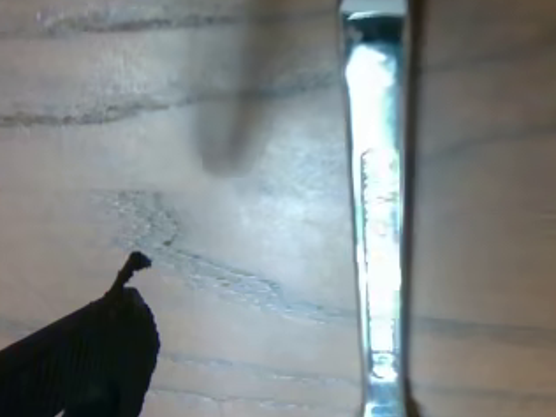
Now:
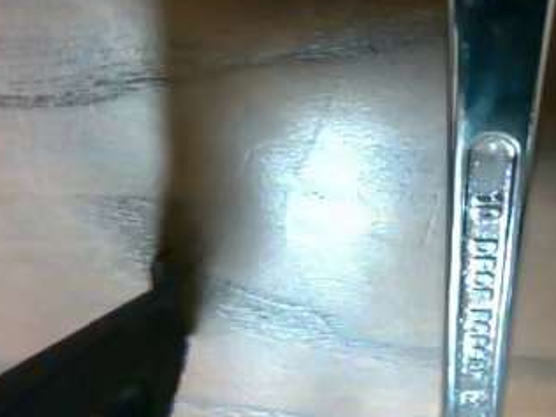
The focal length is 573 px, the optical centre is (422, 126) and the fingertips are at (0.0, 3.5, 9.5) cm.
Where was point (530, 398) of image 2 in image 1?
[434, 352]
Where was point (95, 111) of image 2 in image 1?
[106, 128]
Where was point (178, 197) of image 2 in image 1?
[162, 191]
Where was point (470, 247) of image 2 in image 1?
[369, 231]
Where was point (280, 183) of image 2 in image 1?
[238, 182]
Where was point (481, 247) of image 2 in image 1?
[377, 230]
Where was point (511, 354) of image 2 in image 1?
[415, 316]
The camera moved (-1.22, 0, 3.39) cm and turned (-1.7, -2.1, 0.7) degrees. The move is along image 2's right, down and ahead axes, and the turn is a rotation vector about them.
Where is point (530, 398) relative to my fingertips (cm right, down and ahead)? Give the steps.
In image 1: (434, 352)
Lens distortion: small
With the camera's turn undone = (434, 352) rotated by (1.7, 2.1, -0.7) degrees = (457, 333)
Shift in x = 457 − 530 = -73 px
Pixels from centre = 457 − 422 = 35 px
Depth = (focal length × move right − pixels from centre × move ahead) ÷ shift = (573 × (-1.22) − 35 × 3.39) ÷ (-73) = (-699.06 − 118.65) ÷ (-73) = -817.71 ÷ (-73) = 11.2 cm
Right of the camera = (x − centre x) × depth ÷ focal length = (530 − 422) × 11.2 ÷ 573 = 2.1 cm
Down from the camera = (y − centre y) × depth ÷ focal length = (398 − 126) × 11.2 ÷ 573 = 5.3 cm
Offset = (right, down, depth) − fingertips = (2.1, 5.3, 11.2) − (0.0, 3.5, 9.5) = (2.1, 1.8, 1.7) cm
Between the fingers? no
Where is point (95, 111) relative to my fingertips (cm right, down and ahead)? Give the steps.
In image 1: (106, 128)
Lens distortion: small
With the camera's turn undone = (106, 128) rotated by (1.7, 2.1, -0.7) degrees = (133, 115)
Shift in x = 133 − 95 = 38 px
Pixels from centre = 133 − 422 = -289 px
Depth = (focal length × move right − pixels from centre × move ahead) ÷ shift = (573 × (-1.22) − (-289) × 3.39) ÷ 38 = (-699.06 − (-979.71)) ÷ 38 = 280.65 ÷ 38 = 7.4 cm
Right of the camera = (x − centre x) × depth ÷ focal length = (95 − 422) × 7.4 ÷ 573 = -4.2 cm
Down from the camera = (y − centre y) × depth ÷ focal length = (111 − 126) × 7.4 ÷ 573 = -0.2 cm
Offset = (right, down, depth) − fingertips = (-4.2, -0.2, 7.4) − (0.0, 3.5, 9.5) = (-4.2, -3.7, -2.1) cm
Between the fingers? no
